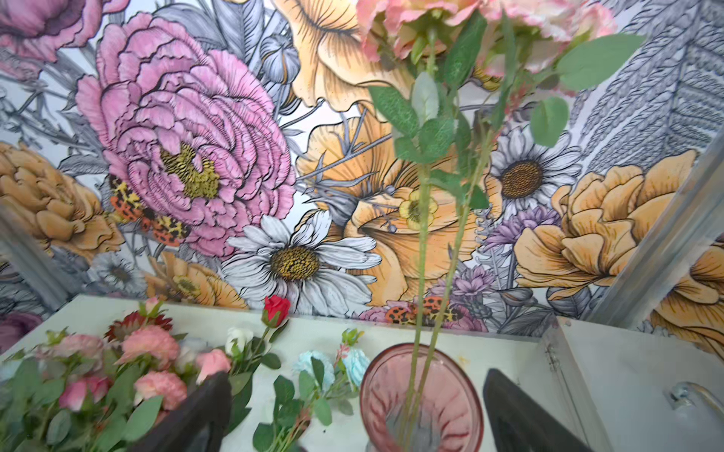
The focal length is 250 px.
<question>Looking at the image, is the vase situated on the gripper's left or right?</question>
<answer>Looks like right.</answer>
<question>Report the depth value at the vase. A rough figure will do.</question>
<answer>Maybe 9 in.</answer>
